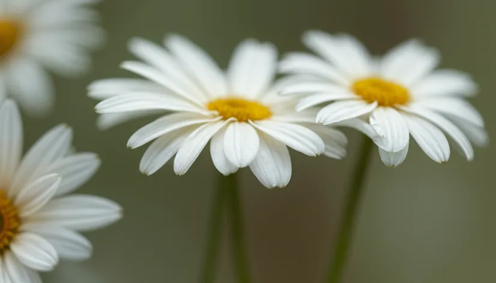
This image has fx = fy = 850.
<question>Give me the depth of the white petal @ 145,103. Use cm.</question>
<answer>approx. 15.6cm</answer>
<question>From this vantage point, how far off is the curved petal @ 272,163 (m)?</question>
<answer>approx. 0.150m</answer>
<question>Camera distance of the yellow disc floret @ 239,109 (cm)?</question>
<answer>approx. 16.4cm</answer>
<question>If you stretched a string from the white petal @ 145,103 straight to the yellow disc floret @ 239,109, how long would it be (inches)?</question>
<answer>approx. 0.7in</answer>
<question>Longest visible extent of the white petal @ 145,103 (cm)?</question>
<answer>approx. 2.0cm</answer>
